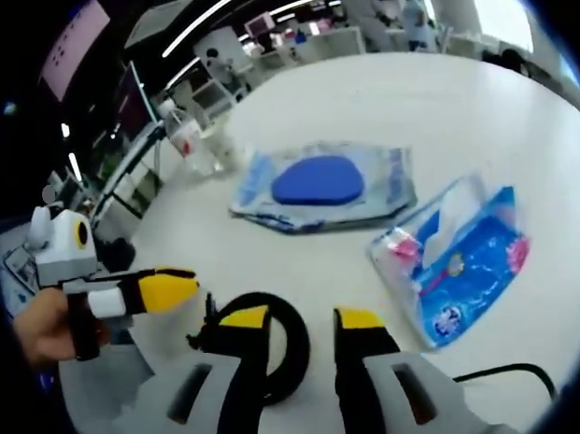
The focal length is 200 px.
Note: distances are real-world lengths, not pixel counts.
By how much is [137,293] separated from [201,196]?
0.818 feet

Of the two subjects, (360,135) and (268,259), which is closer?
(268,259)

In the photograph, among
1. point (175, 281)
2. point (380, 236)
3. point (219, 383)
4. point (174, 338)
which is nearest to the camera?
point (219, 383)

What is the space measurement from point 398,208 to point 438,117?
0.223 meters

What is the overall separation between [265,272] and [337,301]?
0.253ft

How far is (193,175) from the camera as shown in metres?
0.423

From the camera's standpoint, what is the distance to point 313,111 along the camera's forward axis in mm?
367

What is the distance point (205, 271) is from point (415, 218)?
23.8 centimetres

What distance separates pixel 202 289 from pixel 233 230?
3.36 inches

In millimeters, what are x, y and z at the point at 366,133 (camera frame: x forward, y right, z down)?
(256, 111, -124)

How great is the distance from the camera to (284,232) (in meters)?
0.208

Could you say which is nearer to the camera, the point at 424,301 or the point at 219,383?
the point at 219,383

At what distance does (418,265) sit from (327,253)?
86 mm

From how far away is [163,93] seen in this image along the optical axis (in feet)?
12.751

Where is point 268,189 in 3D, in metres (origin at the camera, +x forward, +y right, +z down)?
(0.256, -0.028, -0.037)

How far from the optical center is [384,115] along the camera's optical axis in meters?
0.268

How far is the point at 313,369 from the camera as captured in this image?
0.386 ft

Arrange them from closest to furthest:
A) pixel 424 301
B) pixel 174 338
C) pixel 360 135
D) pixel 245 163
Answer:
1. pixel 424 301
2. pixel 174 338
3. pixel 360 135
4. pixel 245 163

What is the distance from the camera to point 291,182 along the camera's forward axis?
0.235 m

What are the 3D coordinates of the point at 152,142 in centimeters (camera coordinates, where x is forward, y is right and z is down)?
(44.2, -39.9, -21.8)

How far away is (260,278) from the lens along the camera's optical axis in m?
0.187

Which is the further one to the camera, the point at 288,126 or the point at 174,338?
the point at 288,126

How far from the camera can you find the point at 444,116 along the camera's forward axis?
0.215m
